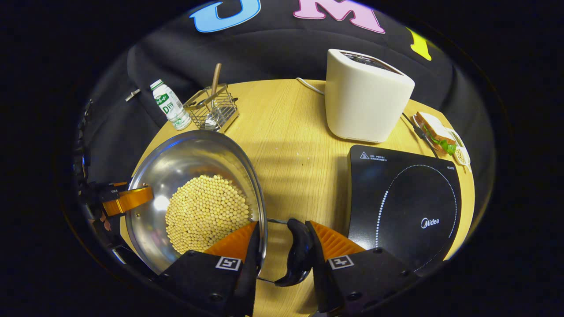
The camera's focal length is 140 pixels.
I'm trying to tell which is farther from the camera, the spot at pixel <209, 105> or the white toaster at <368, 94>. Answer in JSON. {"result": "spot at pixel <209, 105>"}
